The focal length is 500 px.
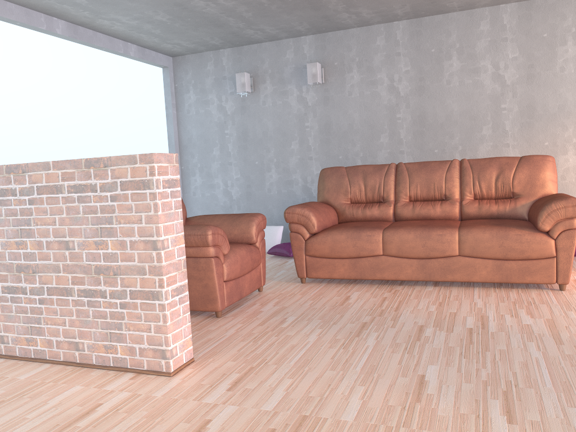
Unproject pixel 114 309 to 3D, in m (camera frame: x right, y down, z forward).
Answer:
(-0.85, 0.46, 2.45)

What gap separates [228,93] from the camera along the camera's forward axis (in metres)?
6.12

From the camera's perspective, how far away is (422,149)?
5375 mm

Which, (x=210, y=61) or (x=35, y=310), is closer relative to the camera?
(x=35, y=310)

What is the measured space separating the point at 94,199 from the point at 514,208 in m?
3.23

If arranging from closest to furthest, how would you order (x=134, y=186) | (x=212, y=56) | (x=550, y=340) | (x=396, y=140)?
(x=134, y=186), (x=550, y=340), (x=396, y=140), (x=212, y=56)

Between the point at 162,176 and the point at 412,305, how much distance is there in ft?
6.22

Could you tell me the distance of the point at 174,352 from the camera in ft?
7.85

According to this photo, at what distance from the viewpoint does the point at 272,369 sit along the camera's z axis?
7.84 ft

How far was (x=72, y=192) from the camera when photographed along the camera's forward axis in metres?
2.47

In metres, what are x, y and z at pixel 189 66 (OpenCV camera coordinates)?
(-1.23, -1.88, 6.27)

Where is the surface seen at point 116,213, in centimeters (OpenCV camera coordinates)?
(-82, -1, 238)

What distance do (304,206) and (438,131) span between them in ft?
6.68

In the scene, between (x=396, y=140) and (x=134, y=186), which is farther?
(x=396, y=140)

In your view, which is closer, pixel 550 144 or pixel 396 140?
pixel 550 144

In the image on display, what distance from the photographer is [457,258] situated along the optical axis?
3.69 meters

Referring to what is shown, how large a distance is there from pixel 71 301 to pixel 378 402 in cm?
160

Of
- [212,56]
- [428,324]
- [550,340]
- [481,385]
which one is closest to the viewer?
[481,385]

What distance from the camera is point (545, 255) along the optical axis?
3463 millimetres

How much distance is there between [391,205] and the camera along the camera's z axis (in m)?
4.45

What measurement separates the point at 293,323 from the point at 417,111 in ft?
10.5

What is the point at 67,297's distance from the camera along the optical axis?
2551 mm

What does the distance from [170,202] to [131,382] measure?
2.82 feet
